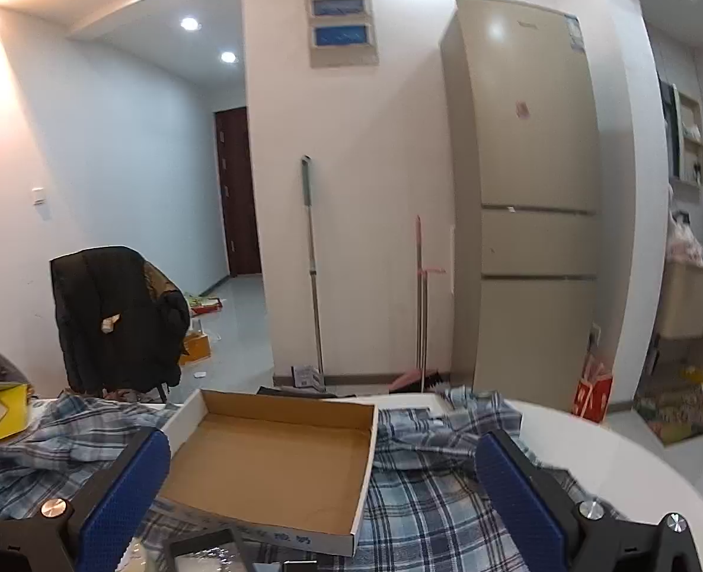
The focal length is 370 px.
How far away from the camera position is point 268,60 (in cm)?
152.6

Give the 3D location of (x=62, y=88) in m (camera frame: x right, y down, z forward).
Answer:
(-1.783, -1.353, 1.526)

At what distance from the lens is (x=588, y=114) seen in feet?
3.460

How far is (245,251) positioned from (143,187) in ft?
6.293

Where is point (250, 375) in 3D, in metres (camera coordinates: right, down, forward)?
(-0.605, 0.531, 2.083)

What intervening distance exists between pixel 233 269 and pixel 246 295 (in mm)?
959

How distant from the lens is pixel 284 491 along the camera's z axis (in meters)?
0.329

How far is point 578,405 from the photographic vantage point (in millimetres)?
1357

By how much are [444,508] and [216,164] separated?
4643 millimetres

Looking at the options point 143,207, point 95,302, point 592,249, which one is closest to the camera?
point 592,249

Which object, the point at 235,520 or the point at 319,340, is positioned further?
the point at 319,340

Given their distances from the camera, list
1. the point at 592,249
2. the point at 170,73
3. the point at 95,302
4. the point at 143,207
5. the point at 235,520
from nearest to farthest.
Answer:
the point at 235,520
the point at 592,249
the point at 95,302
the point at 143,207
the point at 170,73

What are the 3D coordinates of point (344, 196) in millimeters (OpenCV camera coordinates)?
(-30, -421, 1685)

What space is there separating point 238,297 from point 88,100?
2.470 meters

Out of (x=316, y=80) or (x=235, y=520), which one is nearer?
(x=235, y=520)

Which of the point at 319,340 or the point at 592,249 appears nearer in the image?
the point at 592,249

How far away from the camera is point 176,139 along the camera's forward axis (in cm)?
320.5

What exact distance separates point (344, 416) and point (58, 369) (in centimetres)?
209.8

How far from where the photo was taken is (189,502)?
30.0cm

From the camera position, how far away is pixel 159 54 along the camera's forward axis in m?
2.432

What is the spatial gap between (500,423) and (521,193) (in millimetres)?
1019

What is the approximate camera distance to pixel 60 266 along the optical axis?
1.205 metres

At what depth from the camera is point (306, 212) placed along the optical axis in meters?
1.707
